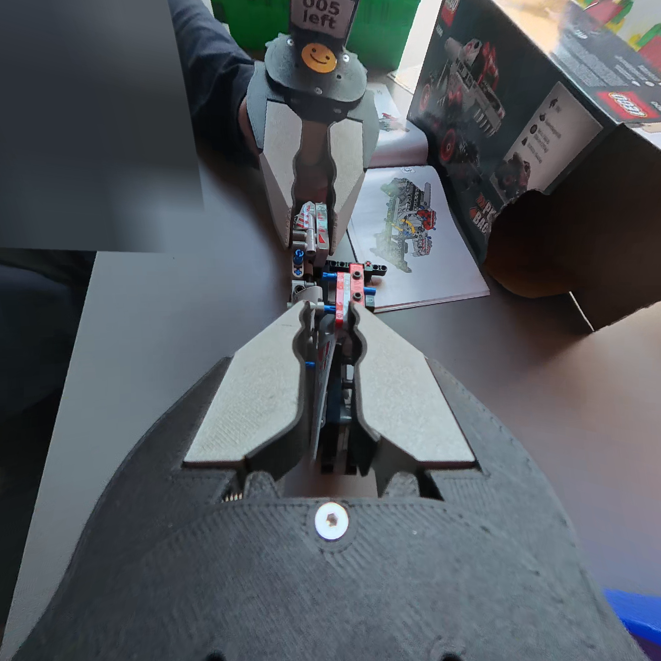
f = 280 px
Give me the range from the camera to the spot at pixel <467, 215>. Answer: About 306 millimetres
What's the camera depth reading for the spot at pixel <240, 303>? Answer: About 252 millimetres
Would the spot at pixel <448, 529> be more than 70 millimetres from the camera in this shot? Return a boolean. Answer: False
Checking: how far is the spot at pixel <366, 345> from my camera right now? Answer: About 101 millimetres
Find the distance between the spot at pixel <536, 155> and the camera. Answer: About 218 millimetres
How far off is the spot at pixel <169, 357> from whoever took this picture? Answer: About 226 millimetres
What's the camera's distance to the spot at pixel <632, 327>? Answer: About 282 millimetres
